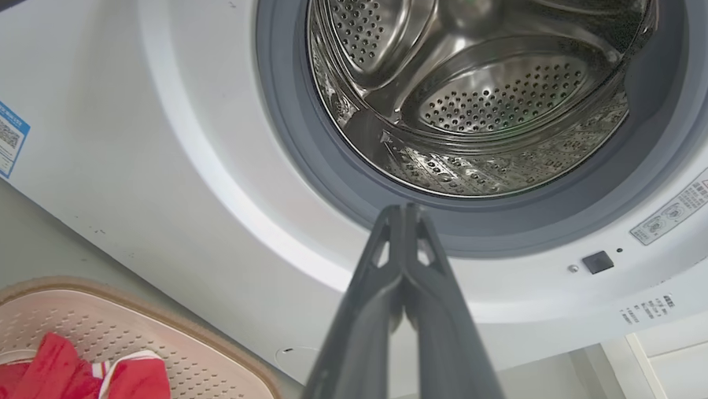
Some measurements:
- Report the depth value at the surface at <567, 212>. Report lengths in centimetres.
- It's roughly 33 cm from the lens.
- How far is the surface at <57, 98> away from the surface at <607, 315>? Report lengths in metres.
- They're about 0.56 m apart.
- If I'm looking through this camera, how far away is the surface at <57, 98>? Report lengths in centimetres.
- Maybe 38 cm.
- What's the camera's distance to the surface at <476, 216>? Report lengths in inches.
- Looks like 16 in.
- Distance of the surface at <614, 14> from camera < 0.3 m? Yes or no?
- no
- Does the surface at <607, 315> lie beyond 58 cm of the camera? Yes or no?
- no
